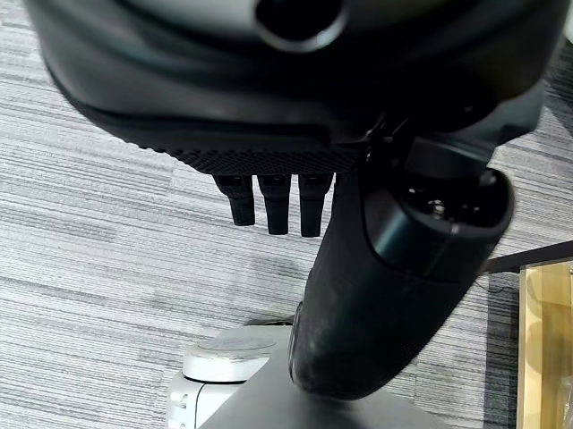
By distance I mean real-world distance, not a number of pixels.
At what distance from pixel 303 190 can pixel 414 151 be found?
0.088 m

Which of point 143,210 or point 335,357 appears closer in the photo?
point 335,357

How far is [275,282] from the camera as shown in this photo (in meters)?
0.523

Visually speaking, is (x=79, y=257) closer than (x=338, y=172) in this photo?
No

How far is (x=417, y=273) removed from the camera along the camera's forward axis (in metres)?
0.056

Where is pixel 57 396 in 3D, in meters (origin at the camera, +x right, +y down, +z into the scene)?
(-0.407, 0.288, 0.450)

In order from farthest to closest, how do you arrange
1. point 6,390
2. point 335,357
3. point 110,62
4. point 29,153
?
point 29,153 > point 6,390 > point 335,357 > point 110,62

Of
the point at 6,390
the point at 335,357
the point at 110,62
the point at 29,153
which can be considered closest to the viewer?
the point at 110,62

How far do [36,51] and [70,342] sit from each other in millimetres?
611

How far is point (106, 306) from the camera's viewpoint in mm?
484

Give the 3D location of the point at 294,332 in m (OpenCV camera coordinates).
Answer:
(-0.003, 0.043, 0.109)

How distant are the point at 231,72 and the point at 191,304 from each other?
0.519 meters

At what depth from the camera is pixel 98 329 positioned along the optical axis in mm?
475

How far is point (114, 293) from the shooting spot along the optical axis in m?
0.489

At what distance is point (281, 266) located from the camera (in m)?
0.531

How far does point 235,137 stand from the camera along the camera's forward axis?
2.40 inches

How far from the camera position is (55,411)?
0.446 m

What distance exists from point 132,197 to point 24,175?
8.08 inches

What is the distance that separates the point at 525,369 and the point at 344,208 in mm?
555

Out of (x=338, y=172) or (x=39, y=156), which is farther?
(x=39, y=156)

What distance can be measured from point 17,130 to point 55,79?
72.5 cm

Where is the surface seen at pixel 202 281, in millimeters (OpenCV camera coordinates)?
(-183, 108, 510)

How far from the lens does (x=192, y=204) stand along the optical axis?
54.0cm
